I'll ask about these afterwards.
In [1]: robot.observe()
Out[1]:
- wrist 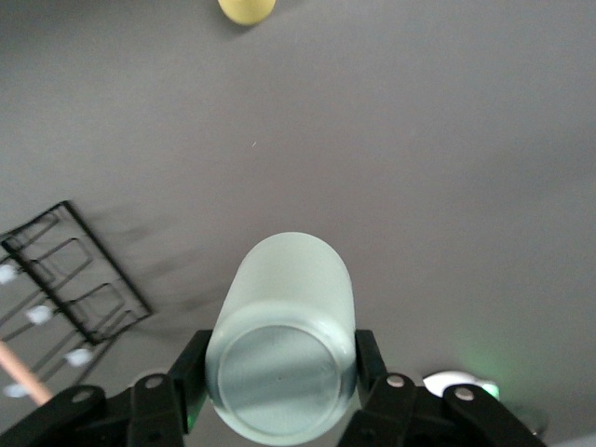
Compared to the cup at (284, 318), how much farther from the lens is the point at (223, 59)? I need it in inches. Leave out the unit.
14.0

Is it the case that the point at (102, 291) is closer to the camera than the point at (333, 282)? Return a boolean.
false

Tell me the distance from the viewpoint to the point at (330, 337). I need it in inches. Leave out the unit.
5.0

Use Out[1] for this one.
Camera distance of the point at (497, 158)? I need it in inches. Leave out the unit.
20.6

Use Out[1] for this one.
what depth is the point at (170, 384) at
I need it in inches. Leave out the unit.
4.4

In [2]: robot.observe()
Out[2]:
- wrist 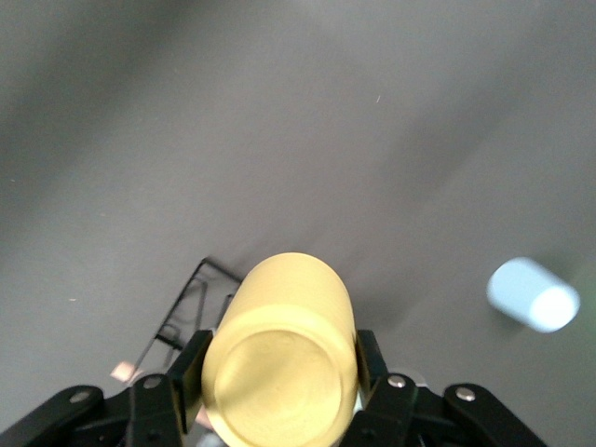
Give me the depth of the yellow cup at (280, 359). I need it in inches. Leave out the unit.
5.0

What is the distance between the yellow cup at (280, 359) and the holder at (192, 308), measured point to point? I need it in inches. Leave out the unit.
15.8

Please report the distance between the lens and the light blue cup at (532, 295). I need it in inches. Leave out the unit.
17.5

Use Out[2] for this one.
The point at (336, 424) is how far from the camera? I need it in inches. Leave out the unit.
5.0

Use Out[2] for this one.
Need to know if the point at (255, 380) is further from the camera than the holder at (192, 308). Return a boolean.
false

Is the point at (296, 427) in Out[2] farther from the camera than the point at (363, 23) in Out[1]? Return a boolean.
false

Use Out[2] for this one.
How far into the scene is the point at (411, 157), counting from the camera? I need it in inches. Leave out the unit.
18.6

